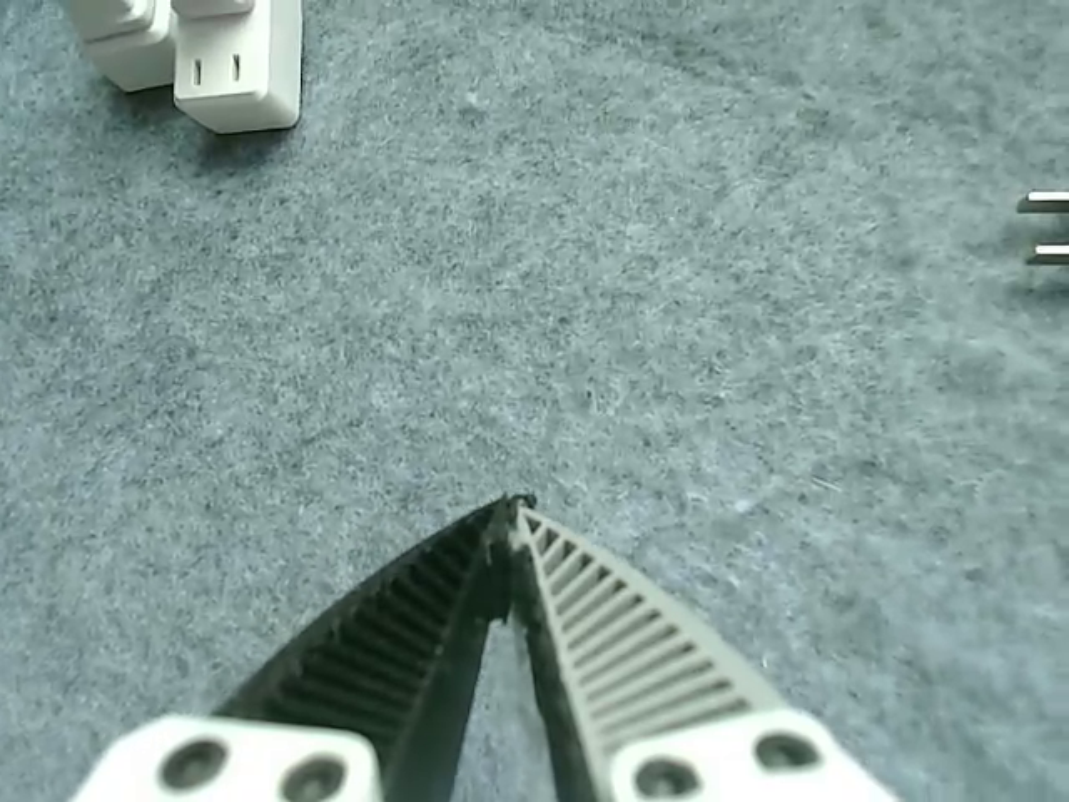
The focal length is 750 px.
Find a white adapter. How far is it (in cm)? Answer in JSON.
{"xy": [236, 57], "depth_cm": 20.4}
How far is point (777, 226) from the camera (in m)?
0.180
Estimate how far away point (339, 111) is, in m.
0.217
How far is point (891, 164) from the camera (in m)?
0.177
